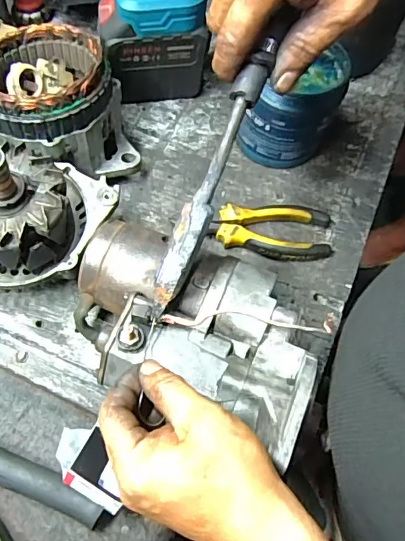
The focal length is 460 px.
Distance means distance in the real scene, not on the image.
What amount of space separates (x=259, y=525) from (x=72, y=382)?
225 mm

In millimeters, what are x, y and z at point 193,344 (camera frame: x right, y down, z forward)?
(-10, 57, 356)

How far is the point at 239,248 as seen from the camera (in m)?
0.488

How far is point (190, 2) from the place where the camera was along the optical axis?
463 mm

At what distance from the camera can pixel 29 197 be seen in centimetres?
37.6

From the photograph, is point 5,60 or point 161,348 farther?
point 5,60

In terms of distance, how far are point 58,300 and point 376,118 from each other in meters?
0.418

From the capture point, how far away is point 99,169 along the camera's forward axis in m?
0.483

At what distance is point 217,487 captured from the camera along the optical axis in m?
0.253

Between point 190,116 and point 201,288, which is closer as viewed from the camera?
point 201,288

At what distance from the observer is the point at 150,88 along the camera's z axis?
1.790 feet

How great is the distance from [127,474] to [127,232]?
20.3cm

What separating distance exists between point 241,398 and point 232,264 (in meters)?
0.106

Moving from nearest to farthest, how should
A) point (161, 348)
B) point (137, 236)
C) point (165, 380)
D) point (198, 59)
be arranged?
point (165, 380) < point (161, 348) < point (137, 236) < point (198, 59)

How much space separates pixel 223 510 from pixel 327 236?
0.326 m

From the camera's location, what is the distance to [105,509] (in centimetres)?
36.6

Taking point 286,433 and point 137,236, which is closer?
point 286,433

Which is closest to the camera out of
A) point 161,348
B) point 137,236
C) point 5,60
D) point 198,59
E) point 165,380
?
point 165,380

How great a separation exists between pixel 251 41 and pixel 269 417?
0.793 feet

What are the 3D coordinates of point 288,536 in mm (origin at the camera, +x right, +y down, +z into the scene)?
(43, 141, 253)

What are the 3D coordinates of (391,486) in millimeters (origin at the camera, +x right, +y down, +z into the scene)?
(99, 119, 273)

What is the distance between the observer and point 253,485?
10.17 inches

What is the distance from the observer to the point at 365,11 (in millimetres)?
295
